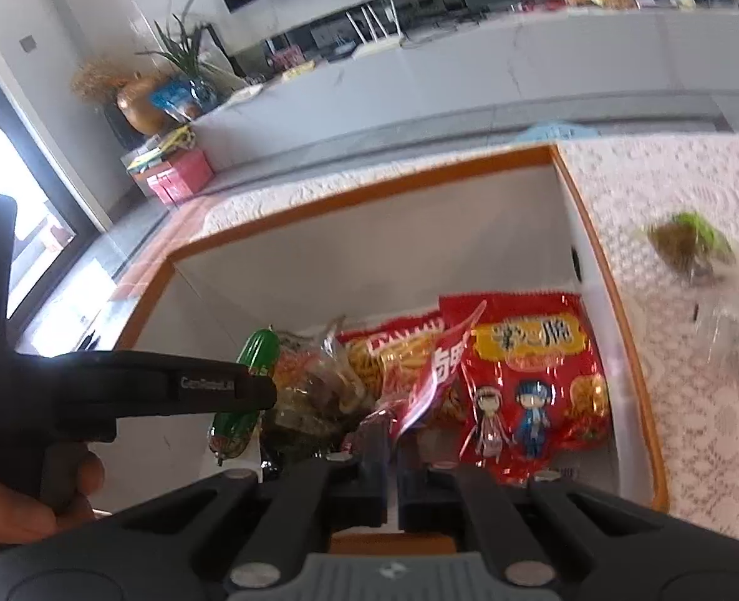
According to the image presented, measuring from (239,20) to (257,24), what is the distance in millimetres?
95

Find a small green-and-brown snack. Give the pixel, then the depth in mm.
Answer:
(691,246), 260 mm

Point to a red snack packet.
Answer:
[442,371]

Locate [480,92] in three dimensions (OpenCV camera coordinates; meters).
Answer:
(0.391, -0.758, 1.544)

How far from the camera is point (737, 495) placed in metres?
0.172

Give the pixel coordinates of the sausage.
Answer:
(260, 348)

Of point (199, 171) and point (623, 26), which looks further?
point (199, 171)

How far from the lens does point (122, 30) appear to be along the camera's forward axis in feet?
6.456

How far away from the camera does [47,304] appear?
225.1 centimetres

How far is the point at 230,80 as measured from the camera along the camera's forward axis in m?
2.020

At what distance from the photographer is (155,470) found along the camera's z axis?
0.926 feet

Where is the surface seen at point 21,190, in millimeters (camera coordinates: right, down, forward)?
(-2100, -695, 2184)

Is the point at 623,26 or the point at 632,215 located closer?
the point at 632,215

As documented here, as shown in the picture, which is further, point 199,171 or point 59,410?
point 199,171

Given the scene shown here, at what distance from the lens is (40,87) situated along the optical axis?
200.0 centimetres

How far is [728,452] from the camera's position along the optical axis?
19.0 centimetres

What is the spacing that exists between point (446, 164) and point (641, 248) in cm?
17.7

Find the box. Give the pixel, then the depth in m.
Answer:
(364, 190), 0.288 m

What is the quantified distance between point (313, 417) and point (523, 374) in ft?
0.425

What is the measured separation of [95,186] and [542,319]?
289.3 cm

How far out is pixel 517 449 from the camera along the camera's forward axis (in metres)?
0.208
